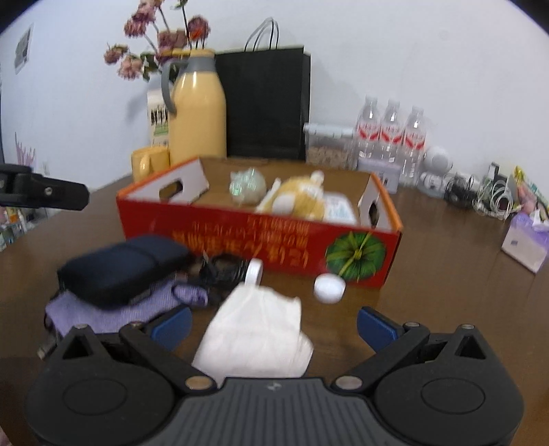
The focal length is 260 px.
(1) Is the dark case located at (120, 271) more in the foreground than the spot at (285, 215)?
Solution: Yes
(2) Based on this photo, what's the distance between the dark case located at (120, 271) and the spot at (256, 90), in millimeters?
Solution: 553 mm
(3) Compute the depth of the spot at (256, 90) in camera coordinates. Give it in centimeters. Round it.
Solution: 54 cm
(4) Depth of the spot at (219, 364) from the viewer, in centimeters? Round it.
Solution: 16 cm
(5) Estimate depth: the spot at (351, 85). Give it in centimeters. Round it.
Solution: 56 cm
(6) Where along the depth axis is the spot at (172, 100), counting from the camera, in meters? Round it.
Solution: 0.46 m
